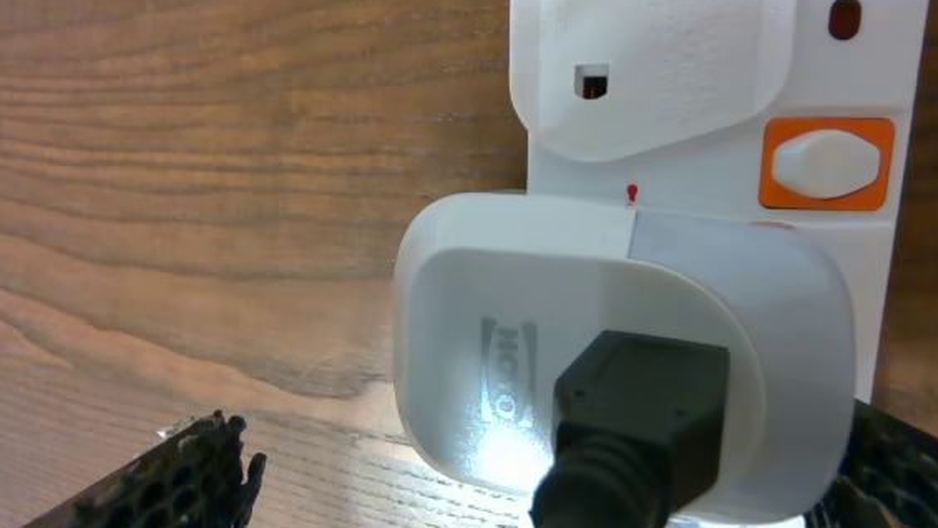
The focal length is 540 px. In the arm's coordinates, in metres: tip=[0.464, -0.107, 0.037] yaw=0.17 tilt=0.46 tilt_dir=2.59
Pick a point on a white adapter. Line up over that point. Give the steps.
White adapter: at (714, 68)
Going straight down, the gripper lands at: (485, 447)
Error right in the image ~ 0.034 m
Error up in the image ~ 0.065 m
Image right, in the arm's axes = (cos(yaw), sin(yaw)) = (cos(0.17), sin(0.17)) = (0.986, 0.169)
Image up, in the arm's axes = (-sin(yaw), cos(yaw)) = (-0.169, 0.986)
Move = error right * image right + error up * image up = 0.034 * (0.986, 0.169) + 0.065 * (-0.169, 0.986) = (0.023, 0.070) m
New position = tip + move = (0.464, -0.107) + (0.023, 0.070) = (0.487, -0.037) m
Distance to move = sqrt(0.023**2 + 0.070**2) = 0.074 m
Lined up to begin with (within 0.02 m)? 0.074 >= 0.02, so no
